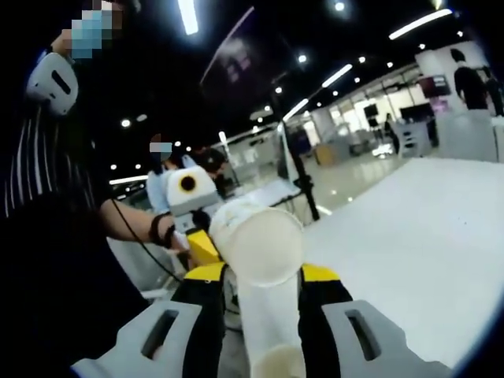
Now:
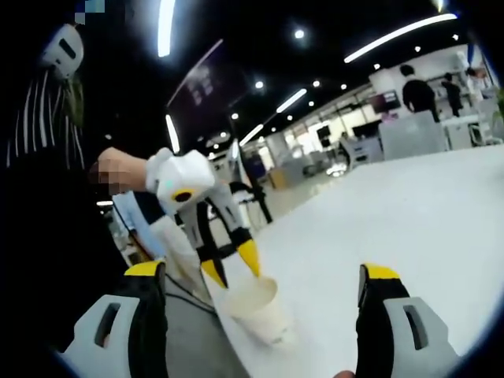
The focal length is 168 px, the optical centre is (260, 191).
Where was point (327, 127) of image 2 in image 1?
[374, 105]
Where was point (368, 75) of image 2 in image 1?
[414, 54]
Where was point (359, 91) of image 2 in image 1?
[405, 71]
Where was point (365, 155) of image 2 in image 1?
[413, 143]
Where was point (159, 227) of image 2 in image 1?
hidden
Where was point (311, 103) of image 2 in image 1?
[357, 79]
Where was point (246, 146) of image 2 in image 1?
[291, 121]
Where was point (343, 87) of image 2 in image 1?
[389, 64]
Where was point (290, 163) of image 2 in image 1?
[336, 140]
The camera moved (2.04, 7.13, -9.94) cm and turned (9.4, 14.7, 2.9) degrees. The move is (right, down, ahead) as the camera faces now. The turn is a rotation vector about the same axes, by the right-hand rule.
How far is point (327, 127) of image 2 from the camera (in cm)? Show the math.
Same point in image 1: (374, 105)
Lens distortion: too large to triangulate
Depth ≈ 421.0 cm
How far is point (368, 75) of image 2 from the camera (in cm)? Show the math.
Same point in image 1: (414, 54)
Lens distortion: too large to triangulate
Depth ≈ 324.1 cm
